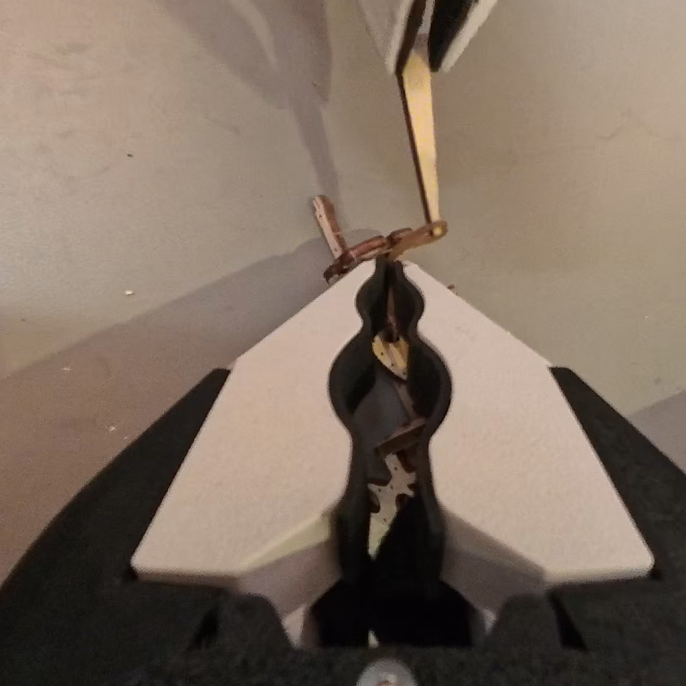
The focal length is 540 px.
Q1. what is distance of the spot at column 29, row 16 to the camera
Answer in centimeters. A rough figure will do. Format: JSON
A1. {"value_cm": 15}

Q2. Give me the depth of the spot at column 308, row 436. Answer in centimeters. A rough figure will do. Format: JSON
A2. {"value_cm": 8}

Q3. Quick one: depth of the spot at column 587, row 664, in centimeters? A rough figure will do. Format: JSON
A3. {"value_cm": 5}

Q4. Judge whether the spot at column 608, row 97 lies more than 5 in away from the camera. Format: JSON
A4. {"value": true}

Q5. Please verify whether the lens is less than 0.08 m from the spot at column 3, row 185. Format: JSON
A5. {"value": false}

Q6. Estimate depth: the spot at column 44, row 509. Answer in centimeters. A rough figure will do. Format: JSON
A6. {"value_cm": 15}

